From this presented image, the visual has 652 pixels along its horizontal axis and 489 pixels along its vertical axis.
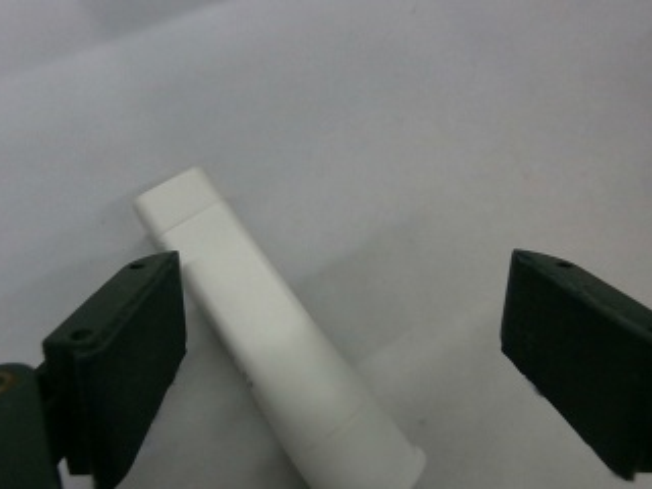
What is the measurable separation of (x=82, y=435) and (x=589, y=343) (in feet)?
0.264

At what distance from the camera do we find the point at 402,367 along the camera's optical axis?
12.4cm

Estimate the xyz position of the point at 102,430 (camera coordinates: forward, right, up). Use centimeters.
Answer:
(6.0, -3.1, -2.6)

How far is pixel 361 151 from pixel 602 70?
116mm

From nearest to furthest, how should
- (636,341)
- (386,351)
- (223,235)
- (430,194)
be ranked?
(636,341) → (223,235) → (386,351) → (430,194)

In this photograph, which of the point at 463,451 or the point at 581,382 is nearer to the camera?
the point at 581,382

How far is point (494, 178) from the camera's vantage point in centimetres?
15.3

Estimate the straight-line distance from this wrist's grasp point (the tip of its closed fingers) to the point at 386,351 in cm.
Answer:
2.8

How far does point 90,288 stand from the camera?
4.43 inches

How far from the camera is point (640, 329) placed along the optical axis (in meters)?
0.068

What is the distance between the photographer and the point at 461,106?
0.161 m

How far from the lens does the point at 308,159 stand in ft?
0.457

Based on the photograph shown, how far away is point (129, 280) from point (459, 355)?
0.306ft

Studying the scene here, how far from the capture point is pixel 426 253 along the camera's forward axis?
13.7cm

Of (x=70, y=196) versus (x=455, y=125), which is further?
(x=455, y=125)

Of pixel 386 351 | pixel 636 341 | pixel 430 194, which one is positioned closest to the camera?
pixel 636 341

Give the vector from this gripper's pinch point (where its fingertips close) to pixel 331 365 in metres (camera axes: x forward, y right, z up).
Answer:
(-0.015, -0.005, -0.020)

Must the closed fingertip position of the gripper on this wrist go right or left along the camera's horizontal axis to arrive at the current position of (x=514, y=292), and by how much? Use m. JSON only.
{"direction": "right", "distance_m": 0.033}

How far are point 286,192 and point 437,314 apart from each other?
0.058 m

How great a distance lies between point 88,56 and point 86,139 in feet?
0.100

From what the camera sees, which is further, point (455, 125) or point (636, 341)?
point (455, 125)

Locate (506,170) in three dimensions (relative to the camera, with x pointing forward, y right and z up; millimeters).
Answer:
(155, 62, 26)

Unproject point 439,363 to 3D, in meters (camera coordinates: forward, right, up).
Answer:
(0.126, 0.032, -0.034)

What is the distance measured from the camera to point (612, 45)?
0.625 feet

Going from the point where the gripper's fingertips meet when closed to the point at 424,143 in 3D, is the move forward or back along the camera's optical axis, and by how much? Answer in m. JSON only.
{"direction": "forward", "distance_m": 0.039}

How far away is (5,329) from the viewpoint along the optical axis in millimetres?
105
